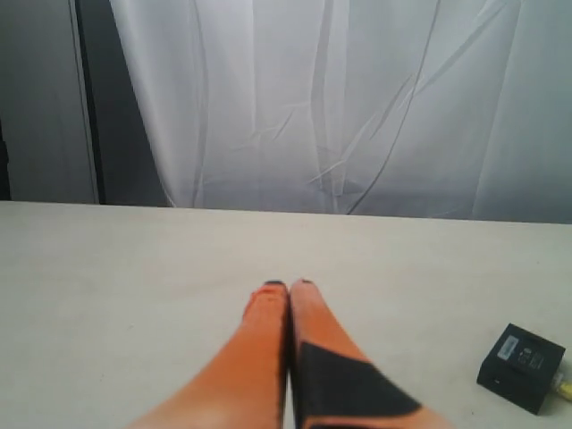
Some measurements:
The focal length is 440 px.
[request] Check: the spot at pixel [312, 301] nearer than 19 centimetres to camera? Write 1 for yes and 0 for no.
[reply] 1
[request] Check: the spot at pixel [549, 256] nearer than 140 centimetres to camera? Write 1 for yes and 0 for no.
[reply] 1
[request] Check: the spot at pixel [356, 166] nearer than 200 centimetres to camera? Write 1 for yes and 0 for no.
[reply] 1
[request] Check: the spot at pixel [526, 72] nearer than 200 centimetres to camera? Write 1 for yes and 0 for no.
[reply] 1
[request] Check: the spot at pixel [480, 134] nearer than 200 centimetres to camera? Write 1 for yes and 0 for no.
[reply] 1
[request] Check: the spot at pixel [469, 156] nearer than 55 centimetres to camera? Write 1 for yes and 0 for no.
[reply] 0
